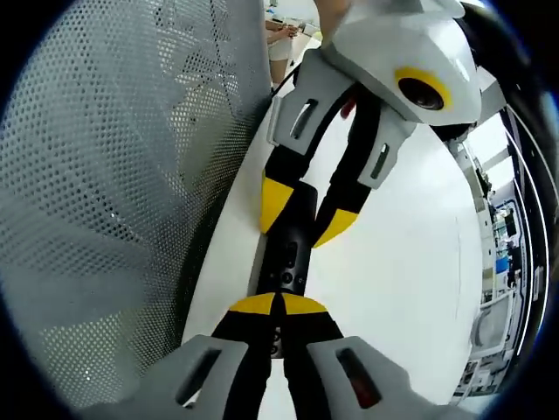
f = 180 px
- The point at (319, 189) is it farther from camera than the point at (189, 318)?
[A] Yes [B] No
- [A]
- depth of the remote at (288, 258)
[A] 8 cm [B] 14 cm
- [B]
- Tell me the distance from the viewpoint to the point at (396, 272).
[A] 19 cm [B] 13 cm
- [A]
- Let me check the distance from the point at (410, 213) to the remote at (288, 258).
[A] 23 cm [B] 34 cm
- [A]
- Which one is less deep in the scene, the point at (224, 262) or the point at (410, 213)?
[A] the point at (410, 213) [B] the point at (224, 262)
- [B]
- what is distance of the point at (238, 180) to the camera
[A] 23 cm [B] 16 cm
- [B]
- is the point at (339, 313) closer than 20 cm to the camera
[A] No [B] Yes
- [B]
